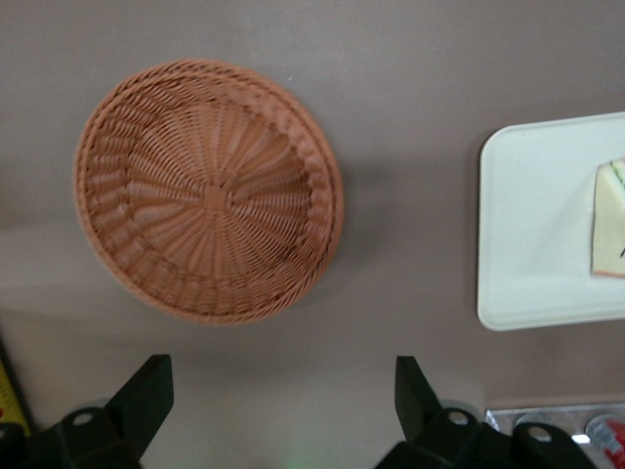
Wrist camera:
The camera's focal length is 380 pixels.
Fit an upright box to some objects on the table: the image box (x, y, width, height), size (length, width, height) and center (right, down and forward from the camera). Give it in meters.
- brown wicker basket: [74, 60, 270, 264], [0.282, 0.279, 0.061], [-0.111, -0.038, 0.435] m

